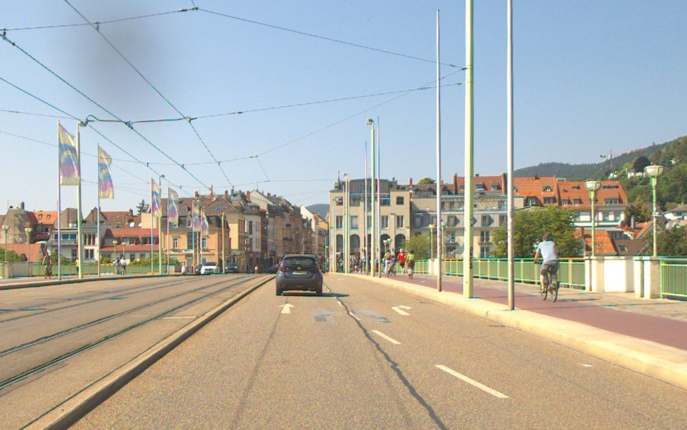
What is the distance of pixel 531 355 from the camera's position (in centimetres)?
1455

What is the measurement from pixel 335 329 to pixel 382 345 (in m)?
3.55

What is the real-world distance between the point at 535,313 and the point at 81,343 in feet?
34.9

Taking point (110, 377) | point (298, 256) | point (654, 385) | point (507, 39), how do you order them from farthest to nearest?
point (298, 256) → point (507, 39) → point (654, 385) → point (110, 377)

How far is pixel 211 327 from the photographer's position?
19.1m

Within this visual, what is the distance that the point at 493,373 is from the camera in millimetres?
12262

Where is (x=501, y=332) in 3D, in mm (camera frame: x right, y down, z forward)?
(3113, 2208, 18675)

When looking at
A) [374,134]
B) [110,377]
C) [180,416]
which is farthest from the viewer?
[374,134]

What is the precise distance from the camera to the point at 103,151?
7299 cm

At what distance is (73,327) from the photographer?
18245mm

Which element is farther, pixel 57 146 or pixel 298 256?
pixel 57 146

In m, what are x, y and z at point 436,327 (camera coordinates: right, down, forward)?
(1.95, 2.26, 19.86)

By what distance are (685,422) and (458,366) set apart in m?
4.40

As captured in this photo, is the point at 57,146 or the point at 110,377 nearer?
the point at 110,377

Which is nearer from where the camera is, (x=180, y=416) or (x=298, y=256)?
(x=180, y=416)

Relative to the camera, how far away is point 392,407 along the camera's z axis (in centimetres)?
943

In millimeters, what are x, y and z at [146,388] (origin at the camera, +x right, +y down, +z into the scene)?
(-2225, 1866, 10474)

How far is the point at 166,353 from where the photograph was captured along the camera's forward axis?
548 inches

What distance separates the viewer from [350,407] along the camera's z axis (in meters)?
9.40

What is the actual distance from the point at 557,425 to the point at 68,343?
8.96 m

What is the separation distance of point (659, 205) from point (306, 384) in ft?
60.0

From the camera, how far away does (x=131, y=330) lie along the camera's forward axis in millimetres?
17630

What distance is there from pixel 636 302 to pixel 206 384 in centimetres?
1600
